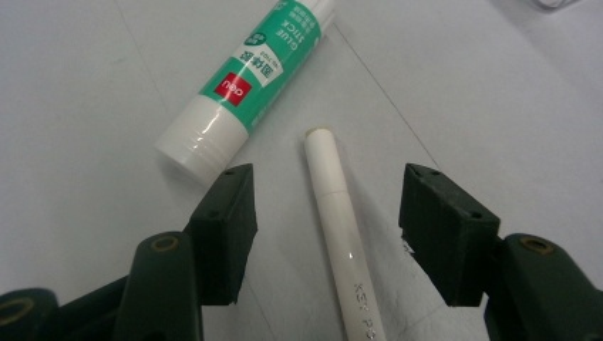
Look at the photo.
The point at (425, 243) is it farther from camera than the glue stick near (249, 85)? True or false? False
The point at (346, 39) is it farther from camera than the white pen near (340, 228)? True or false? True
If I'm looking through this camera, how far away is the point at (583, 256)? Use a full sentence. The range from the camera to the point at (583, 256) is 12 centimeters.
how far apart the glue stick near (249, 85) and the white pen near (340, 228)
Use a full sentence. As the crow flies, the glue stick near (249, 85) to the white pen near (340, 228) is 6 centimeters.
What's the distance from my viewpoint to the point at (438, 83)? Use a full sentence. The range from the camera to the point at (438, 83) is 15 centimeters.
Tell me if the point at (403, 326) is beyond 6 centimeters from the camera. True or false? True
